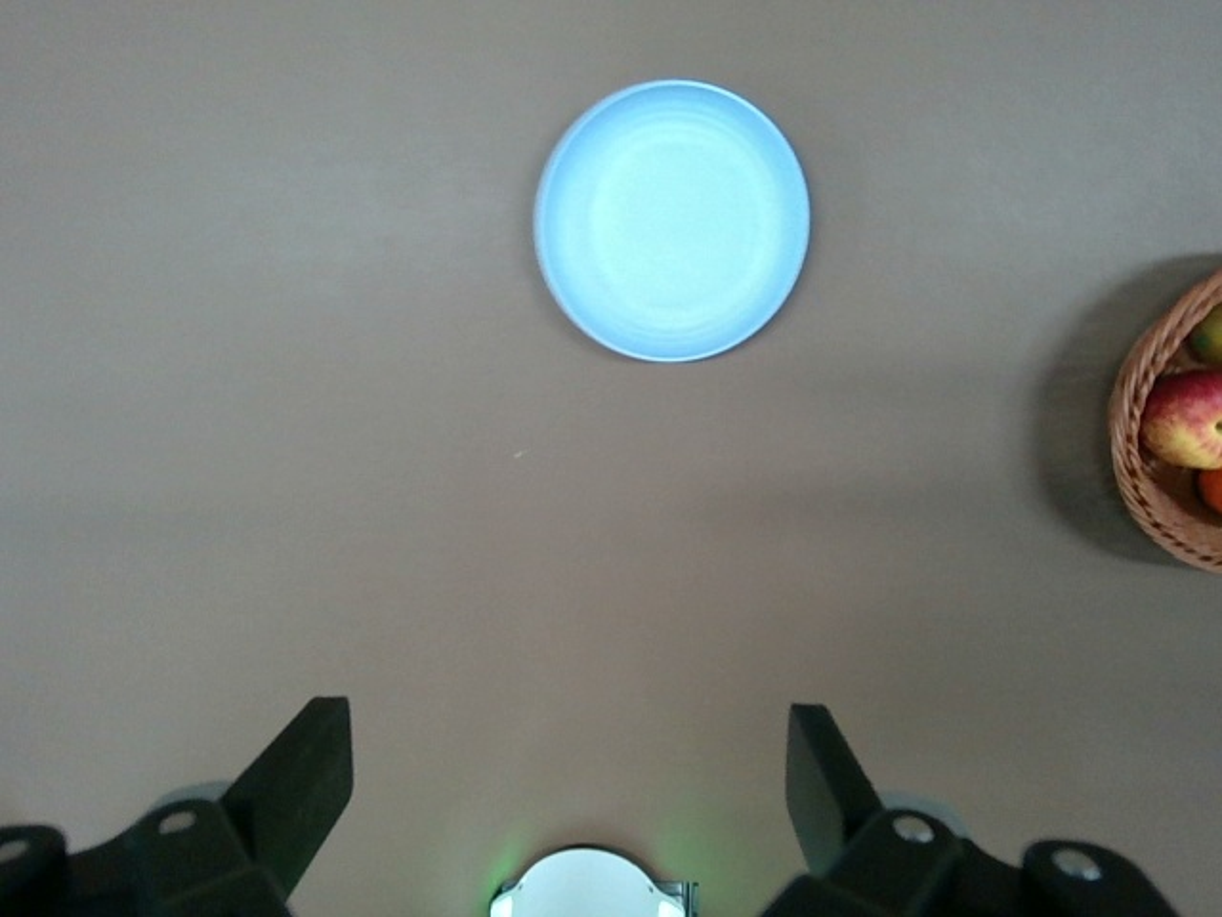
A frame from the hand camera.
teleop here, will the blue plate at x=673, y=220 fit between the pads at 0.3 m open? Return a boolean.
true

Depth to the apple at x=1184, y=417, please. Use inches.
20.3 in

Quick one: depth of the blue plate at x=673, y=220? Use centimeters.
56.1 cm

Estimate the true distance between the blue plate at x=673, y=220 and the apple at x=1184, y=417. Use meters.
0.391 m

